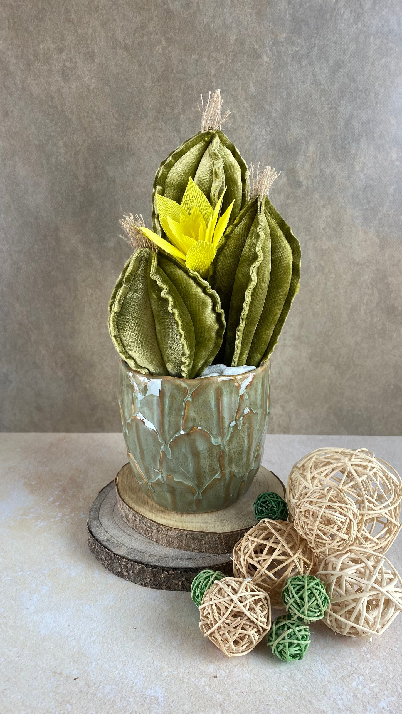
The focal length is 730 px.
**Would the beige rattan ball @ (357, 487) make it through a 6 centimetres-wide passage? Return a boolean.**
false

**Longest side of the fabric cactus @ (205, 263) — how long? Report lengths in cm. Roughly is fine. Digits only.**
26

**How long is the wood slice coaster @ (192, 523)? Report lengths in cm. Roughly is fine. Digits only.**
15

